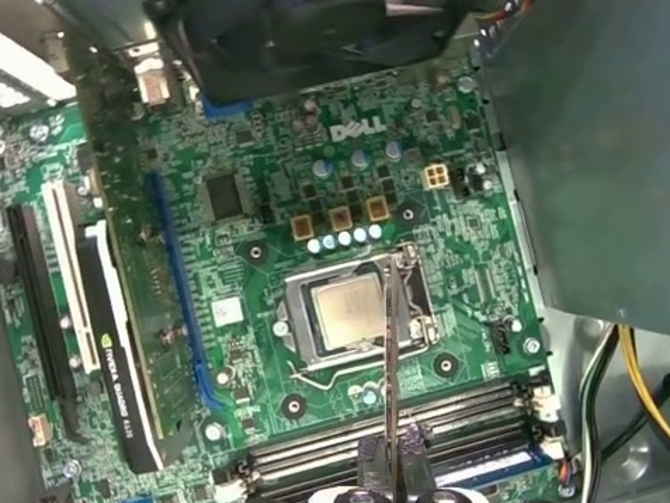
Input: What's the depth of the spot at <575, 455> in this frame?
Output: 0.272 m
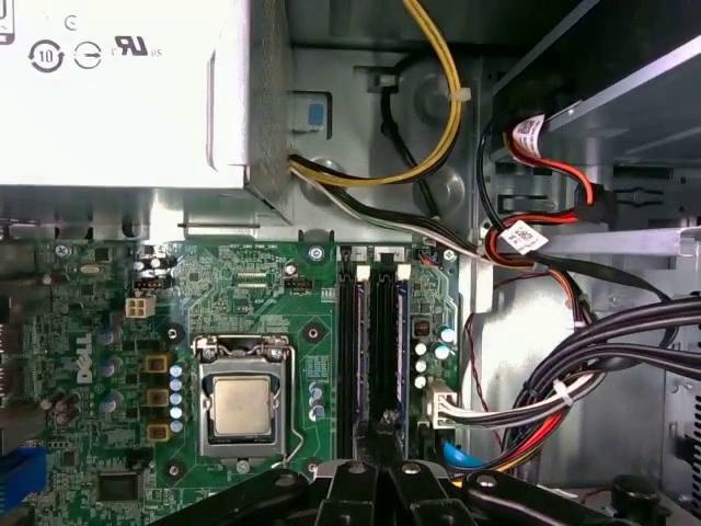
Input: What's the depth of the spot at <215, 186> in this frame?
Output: 0.092 m
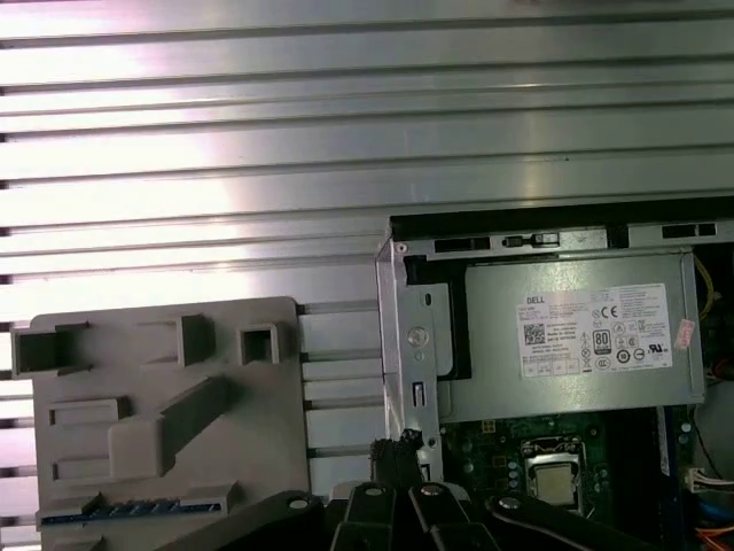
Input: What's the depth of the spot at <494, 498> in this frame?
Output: 0.108 m
